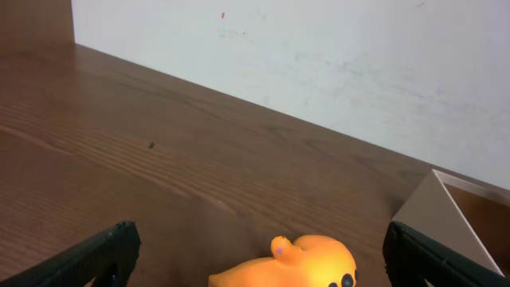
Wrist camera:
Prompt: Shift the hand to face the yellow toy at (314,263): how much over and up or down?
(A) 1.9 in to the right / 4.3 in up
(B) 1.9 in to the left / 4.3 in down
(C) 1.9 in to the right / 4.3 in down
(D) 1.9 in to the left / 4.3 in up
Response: C

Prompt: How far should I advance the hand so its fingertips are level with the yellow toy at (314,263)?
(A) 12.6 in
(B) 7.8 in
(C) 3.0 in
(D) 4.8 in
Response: C

